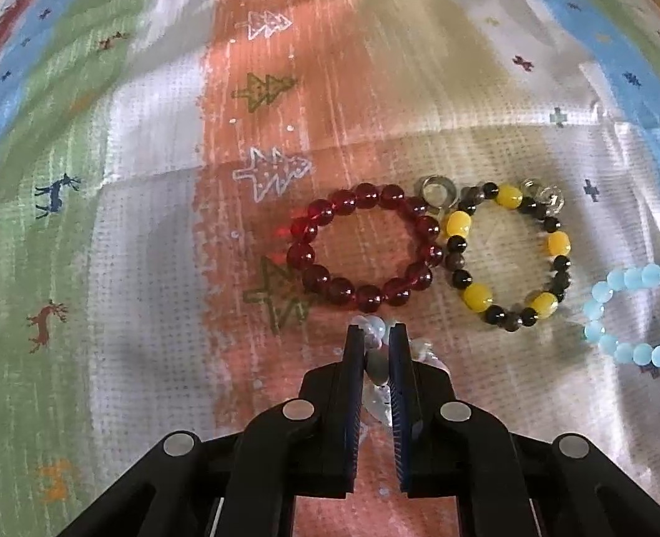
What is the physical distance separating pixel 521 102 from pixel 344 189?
0.141 metres

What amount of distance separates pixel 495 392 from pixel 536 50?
0.871 feet

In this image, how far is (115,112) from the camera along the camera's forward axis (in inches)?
8.51

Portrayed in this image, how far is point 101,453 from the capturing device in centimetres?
14.5

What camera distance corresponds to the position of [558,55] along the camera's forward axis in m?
0.242

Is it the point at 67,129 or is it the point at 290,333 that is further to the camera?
the point at 67,129

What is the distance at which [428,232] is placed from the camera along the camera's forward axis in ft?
0.613

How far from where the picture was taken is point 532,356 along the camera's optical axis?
0.547ft

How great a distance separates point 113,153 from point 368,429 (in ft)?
0.699

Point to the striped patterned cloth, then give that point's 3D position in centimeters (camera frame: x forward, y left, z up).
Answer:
(118, 207), at (19.4, 12.1, 3.2)

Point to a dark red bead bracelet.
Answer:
(368,242)

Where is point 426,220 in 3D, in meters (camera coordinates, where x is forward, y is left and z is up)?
(0.189, -0.049, 0.024)

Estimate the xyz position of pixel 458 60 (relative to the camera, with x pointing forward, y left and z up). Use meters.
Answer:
(0.236, -0.090, 0.150)

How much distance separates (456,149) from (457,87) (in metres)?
0.053

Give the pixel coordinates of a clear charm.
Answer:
(546,195)

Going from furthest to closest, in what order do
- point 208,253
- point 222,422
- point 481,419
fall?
point 208,253 > point 222,422 > point 481,419

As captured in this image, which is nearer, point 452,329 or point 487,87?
point 452,329

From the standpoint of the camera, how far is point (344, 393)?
88 mm

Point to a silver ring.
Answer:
(436, 192)

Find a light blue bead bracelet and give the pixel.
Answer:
(643,314)

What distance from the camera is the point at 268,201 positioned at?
7.76 inches

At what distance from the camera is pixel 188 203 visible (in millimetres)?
196
